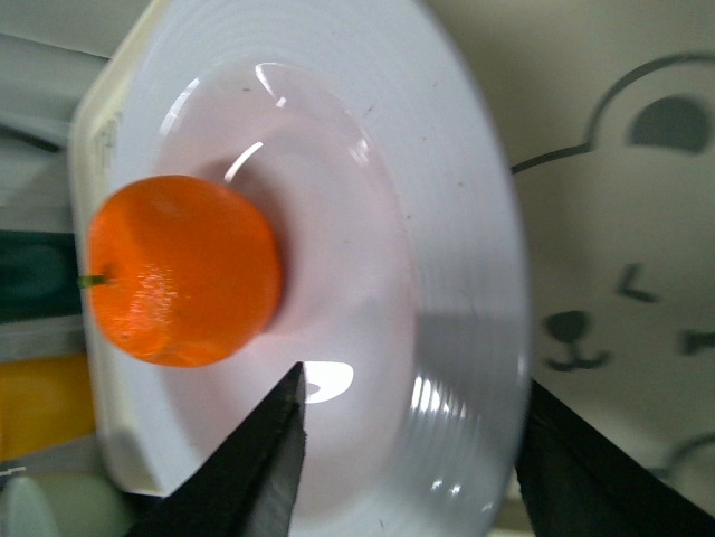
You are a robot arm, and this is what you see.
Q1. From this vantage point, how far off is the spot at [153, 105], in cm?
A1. About 19.0 centimeters from the camera.

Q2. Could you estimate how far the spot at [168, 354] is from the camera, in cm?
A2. About 15.2 centimeters.

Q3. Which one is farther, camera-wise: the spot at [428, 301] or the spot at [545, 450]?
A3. The spot at [428, 301] lies farther out.

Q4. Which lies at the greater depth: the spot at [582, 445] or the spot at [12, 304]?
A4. That's the spot at [12, 304].

